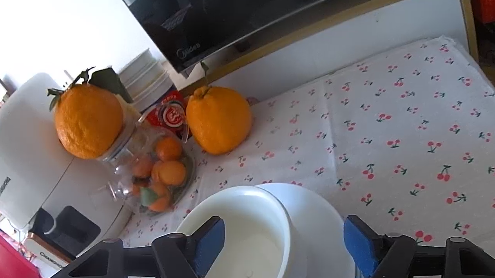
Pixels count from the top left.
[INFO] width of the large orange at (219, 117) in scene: 8.8 cm
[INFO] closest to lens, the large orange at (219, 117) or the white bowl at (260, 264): the white bowl
